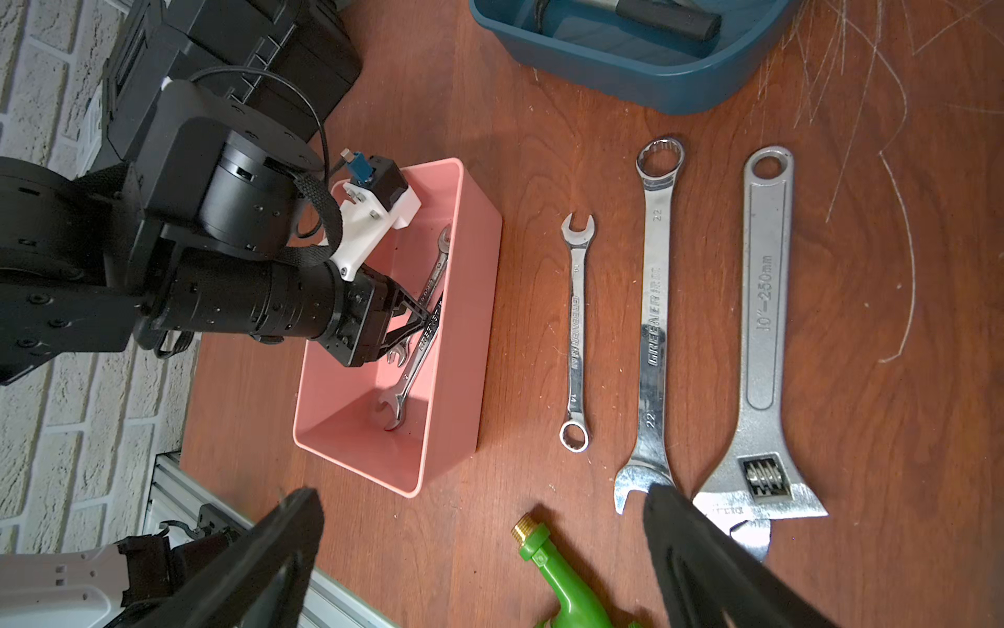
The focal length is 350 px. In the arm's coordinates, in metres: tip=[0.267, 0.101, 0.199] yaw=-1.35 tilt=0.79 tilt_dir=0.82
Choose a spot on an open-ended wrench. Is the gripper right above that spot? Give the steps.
Open-ended wrench: at (646, 469)
Where the gripper would land: (619, 425)
Gap right in the picture: about 0.018 m
Gap up in the picture: about -0.025 m
Picture right, in the arm's axes = (cos(yaw), sin(yaw)) = (cos(-1.35), sin(-1.35)) = (0.219, -0.976)
Picture up, in the arm's axes = (-sin(yaw), cos(yaw)) = (0.976, 0.219)
Move = gap right * picture right + gap up * picture up = 0.018 * (0.219, -0.976) + (-0.025) * (0.976, 0.219) = (-0.020, -0.023) m
Goal = tip + move = (0.267, 0.101) + (-0.020, -0.023) = (0.247, 0.078) m
Distance to move = sqrt((-0.020)^2 + (-0.023)^2) = 0.030 m
Lined up (within 0.02 m)? 0.030 >= 0.02, so no
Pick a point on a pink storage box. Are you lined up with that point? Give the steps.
Pink storage box: at (340, 422)
Where the gripper would land: (619, 425)
Gap right in the picture: about -0.254 m
Gap up in the picture: about -0.011 m
Picture right, in the arm's axes = (cos(yaw), sin(yaw)) = (cos(-1.35), sin(-1.35)) = (0.219, -0.976)
Picture up, in the arm's axes = (-sin(yaw), cos(yaw)) = (0.976, 0.219)
Move = gap right * picture right + gap up * picture up = -0.254 * (0.219, -0.976) + (-0.011) * (0.976, 0.219) = (-0.066, 0.245) m
Goal = tip + move = (0.267, 0.101) + (-0.066, 0.245) = (0.201, 0.346) m
Distance to move = sqrt((-0.066)^2 + 0.245^2) = 0.254 m
Lined up (within 0.02 m)? 0.254 >= 0.02, so no
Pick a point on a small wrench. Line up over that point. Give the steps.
Small wrench: at (577, 238)
Where the gripper would land: (619, 425)
Gap right in the picture: about -0.025 m
Gap up in the picture: about 0.138 m
Picture right, in the arm's axes = (cos(yaw), sin(yaw)) = (cos(-1.35), sin(-1.35)) = (0.219, -0.976)
Picture up, in the arm's axes = (-sin(yaw), cos(yaw)) = (0.976, 0.219)
Move = gap right * picture right + gap up * picture up = -0.025 * (0.219, -0.976) + 0.138 * (0.976, 0.219) = (0.129, 0.055) m
Goal = tip + move = (0.267, 0.101) + (0.129, 0.055) = (0.396, 0.156) m
Distance to move = sqrt(0.129^2 + 0.055^2) = 0.140 m
Already lined up (within 0.02 m)? 0.140 >= 0.02, so no
